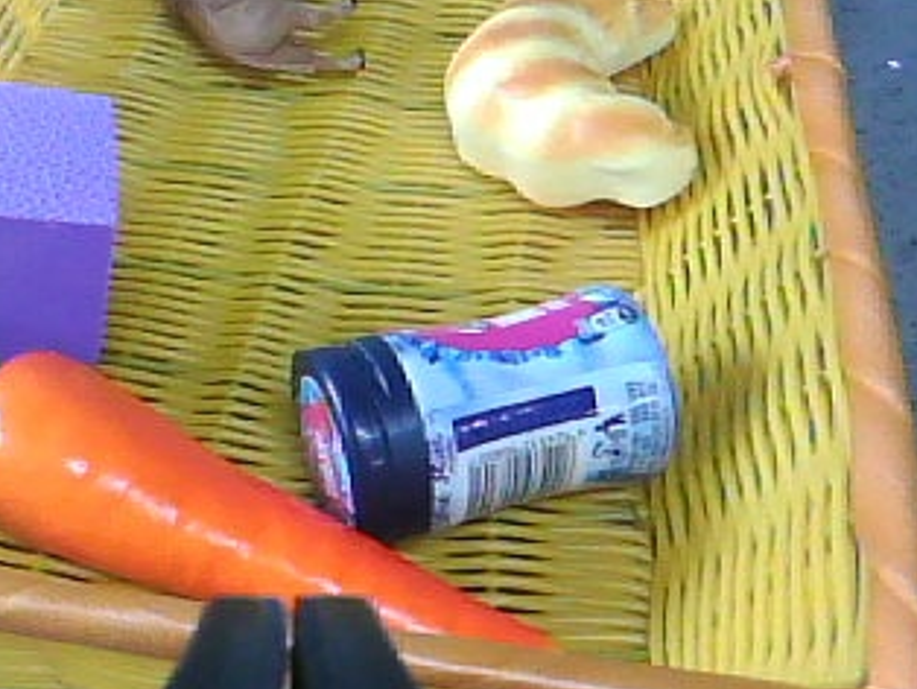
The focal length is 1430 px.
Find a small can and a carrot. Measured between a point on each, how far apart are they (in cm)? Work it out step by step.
Small can: pixel (433, 427), depth ≈ 31.5 cm
Carrot: pixel (91, 474), depth ≈ 31.1 cm
Difference in the image plane ≈ 7.5 cm
Depth difference = 31.5 - 31.1 = 0.4 cm
Total distance = √(difference in the image plane² + depth difference²) = √(7.5² + 0.4²) = 7.5 cm
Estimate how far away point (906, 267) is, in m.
0.442
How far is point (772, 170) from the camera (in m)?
0.390
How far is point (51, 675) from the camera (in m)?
0.291
